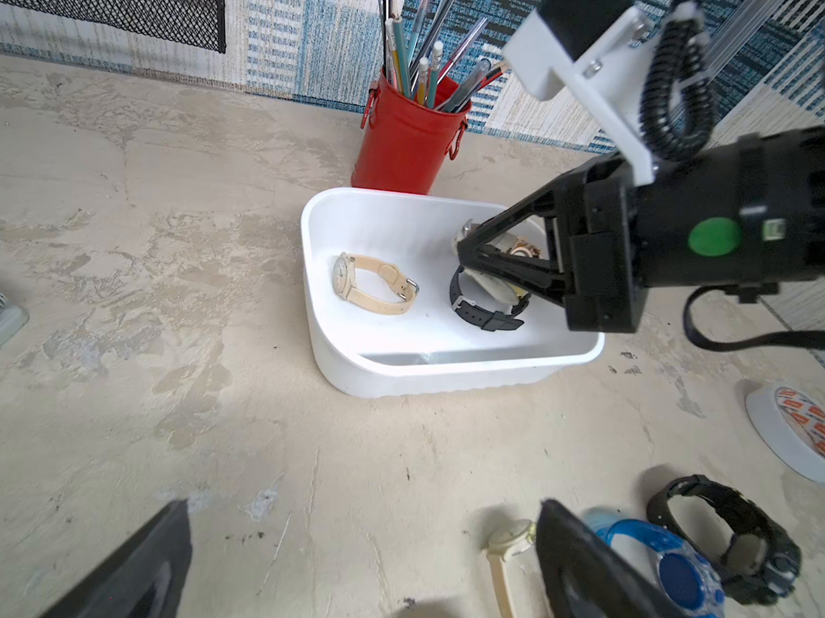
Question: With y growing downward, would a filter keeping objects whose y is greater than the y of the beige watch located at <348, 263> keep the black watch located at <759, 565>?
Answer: yes

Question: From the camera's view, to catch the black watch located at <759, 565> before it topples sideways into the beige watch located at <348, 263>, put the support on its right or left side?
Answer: left

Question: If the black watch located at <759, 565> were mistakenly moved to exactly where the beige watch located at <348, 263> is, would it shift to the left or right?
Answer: left

